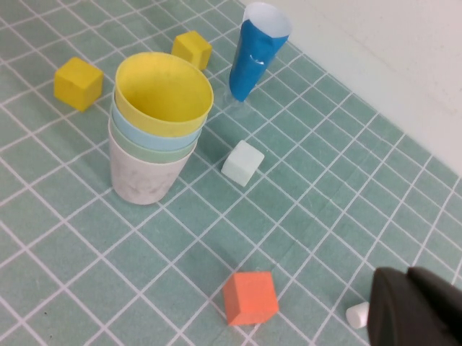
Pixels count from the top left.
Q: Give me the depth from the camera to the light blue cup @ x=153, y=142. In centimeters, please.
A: 35.3 centimeters
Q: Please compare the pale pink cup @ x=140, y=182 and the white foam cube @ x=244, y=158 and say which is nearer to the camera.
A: the pale pink cup
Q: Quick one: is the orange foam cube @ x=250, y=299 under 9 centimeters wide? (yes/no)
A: yes
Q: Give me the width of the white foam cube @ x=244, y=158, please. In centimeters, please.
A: 3.3 centimeters
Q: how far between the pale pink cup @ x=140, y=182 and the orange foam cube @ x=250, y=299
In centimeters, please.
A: 14.8 centimeters
